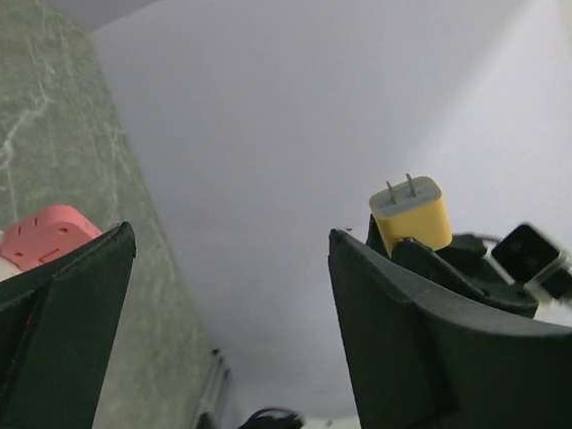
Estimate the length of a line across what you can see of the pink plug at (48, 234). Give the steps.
Physical size ≈ 5.8 cm
Edges: (4, 257), (83, 217)
Size in pixels = √((83 − 4)² + (257 − 217)²) = 89 px
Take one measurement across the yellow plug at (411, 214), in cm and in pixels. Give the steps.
Physical size ≈ 4.1 cm
Edges: (377, 226), (444, 204)
Size in pixels = √((444 − 377)² + (226 − 204)²) = 71 px
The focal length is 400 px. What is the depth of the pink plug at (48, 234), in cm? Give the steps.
Depth = focal length × physical size ÷ size in pixels = 400 × 5.8 ÷ 89 = 26.1 cm
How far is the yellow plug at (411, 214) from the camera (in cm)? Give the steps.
Depth = focal length × physical size ÷ size in pixels = 400 × 4.1 ÷ 71 = 23.1 cm
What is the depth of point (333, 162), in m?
0.78
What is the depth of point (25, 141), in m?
0.45
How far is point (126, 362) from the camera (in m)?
0.48
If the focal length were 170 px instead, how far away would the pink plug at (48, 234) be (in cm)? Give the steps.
Depth = focal length × physical size ÷ size in pixels = 170 × 5.8 ÷ 89 = 11.1 cm
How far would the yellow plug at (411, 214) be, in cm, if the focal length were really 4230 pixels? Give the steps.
Depth = focal length × physical size ÷ size in pixels = 4230 × 4.1 ÷ 71 = 244.3 cm
